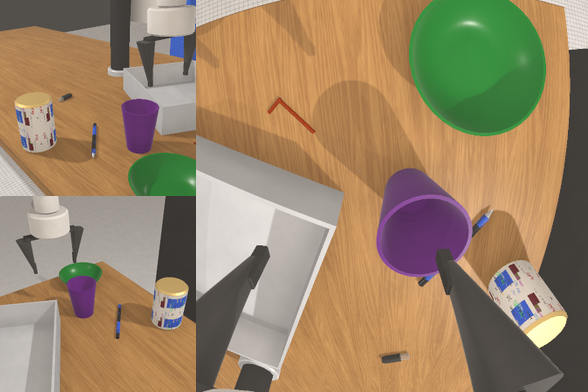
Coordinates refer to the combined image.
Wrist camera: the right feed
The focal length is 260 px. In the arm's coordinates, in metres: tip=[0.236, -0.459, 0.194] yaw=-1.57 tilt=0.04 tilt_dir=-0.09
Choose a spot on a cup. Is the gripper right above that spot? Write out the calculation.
Cup: at (419, 224)
Where the gripper would land: (360, 170)
Error right in the image: about 0.060 m
Error up in the image: about -0.048 m
Image right, in the arm's axes = (cos(yaw), sin(yaw)) = (cos(-1.57), sin(-1.57)) = (0.001, -1.000)
Image up, in the arm's axes = (-sin(yaw), cos(yaw)) = (1.000, 0.001)
Move = error right * image right + error up * image up = 0.060 * (0.001, -1.000) + (-0.048) * (1.000, 0.001) = (-0.048, -0.060) m
Target = tip + move = (0.236, -0.459) + (-0.048, -0.060) = (0.188, -0.519) m
Distance to move = sqrt((-0.048)^2 + (-0.060)^2) = 0.077 m
Lined up (within 0.02 m)? 0.077 >= 0.02, so no
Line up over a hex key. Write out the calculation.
Hex key: at (291, 112)
Where the gripper would land: (360, 170)
Error right in the image: about -0.067 m
Error up in the image: about 0.061 m
Image right, in the arm's axes = (cos(yaw), sin(yaw)) = (cos(-1.57), sin(-1.57)) = (0.001, -1.000)
Image up, in the arm's axes = (-sin(yaw), cos(yaw)) = (1.000, 0.001)
Move = error right * image right + error up * image up = -0.067 * (0.001, -1.000) + 0.061 * (1.000, 0.001) = (0.061, 0.067) m
Target = tip + move = (0.236, -0.459) + (0.061, 0.067) = (0.297, -0.392) m
Distance to move = sqrt(0.061^2 + 0.067^2) = 0.091 m
Already lined up (within 0.02 m)? 0.091 >= 0.02, so no
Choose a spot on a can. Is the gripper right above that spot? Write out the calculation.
Can: at (528, 301)
Where the gripper would land: (360, 170)
Error right in the image: about 0.194 m
Error up in the image: about -0.132 m
Image right, in the arm's axes = (cos(yaw), sin(yaw)) = (cos(-1.57), sin(-1.57)) = (0.001, -1.000)
Image up, in the arm's axes = (-sin(yaw), cos(yaw)) = (1.000, 0.001)
Move = error right * image right + error up * image up = 0.194 * (0.001, -1.000) + (-0.132) * (1.000, 0.001) = (-0.132, -0.194) m
Target = tip + move = (0.236, -0.459) + (-0.132, -0.194) = (0.104, -0.653) m
Distance to move = sqrt((-0.132)^2 + (-0.194)^2) = 0.235 m
Lined up (within 0.02 m)? 0.235 >= 0.02, so no
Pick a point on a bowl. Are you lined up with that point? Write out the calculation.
Bowl: at (477, 61)
Where the gripper would land: (360, 170)
Error right in the image: about 0.115 m
Error up in the image: about 0.115 m
Image right, in the arm's axes = (cos(yaw), sin(yaw)) = (cos(-1.57), sin(-1.57)) = (0.001, -1.000)
Image up, in the arm's axes = (-sin(yaw), cos(yaw)) = (1.000, 0.001)
Move = error right * image right + error up * image up = 0.115 * (0.001, -1.000) + 0.115 * (1.000, 0.001) = (0.115, -0.115) m
Target = tip + move = (0.236, -0.459) + (0.115, -0.115) = (0.351, -0.574) m
Distance to move = sqrt(0.115^2 + (-0.115)^2) = 0.163 m
Lined up (within 0.02 m)? 0.163 >= 0.02, so no
